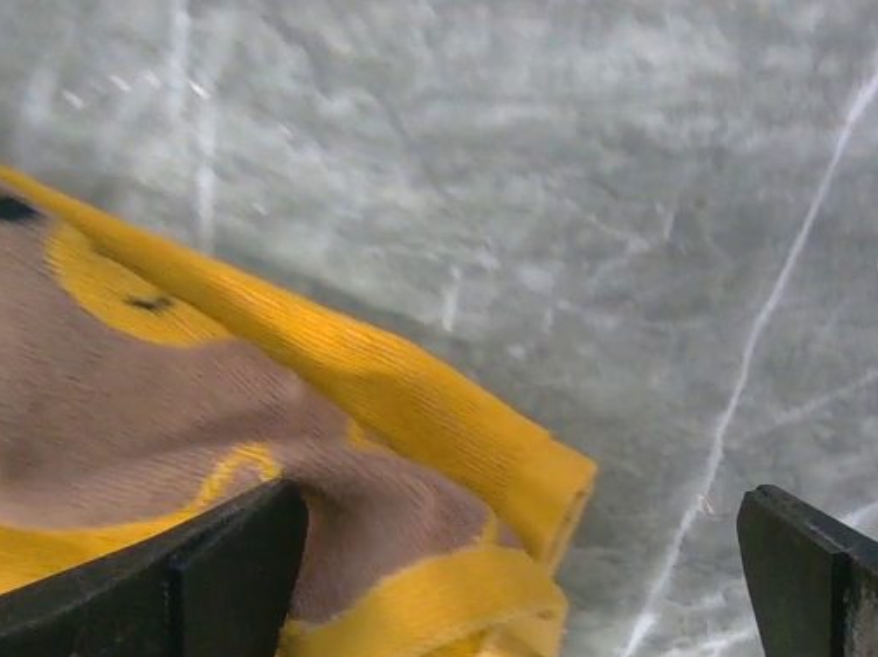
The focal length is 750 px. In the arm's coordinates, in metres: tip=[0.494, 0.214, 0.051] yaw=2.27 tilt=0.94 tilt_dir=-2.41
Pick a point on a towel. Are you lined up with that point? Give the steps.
Towel: pixel (64, 380)
Spot straight below the gripper: (524, 500)
Error right in the picture ≈ -0.096 m
Error up in the picture ≈ 0.026 m
Picture right, in the arm's axes = (cos(yaw), sin(yaw)) = (cos(2.27), sin(2.27)) = (-0.644, 0.765)
Picture up, in the arm's axes = (-sin(yaw), cos(yaw)) = (-0.765, -0.644)
Move = error right × picture right + error up × picture up = -0.096 × (-0.644, 0.765) + 0.026 × (-0.765, -0.644) = (0.042, -0.090) m
Target = tip + move = (0.494, 0.214) + (0.042, -0.090) = (0.536, 0.124) m
Distance to move = √(0.042² + (-0.090)²) = 0.099 m
Lined up (within 0.02 m)? 0.099 ≥ 0.02, so no
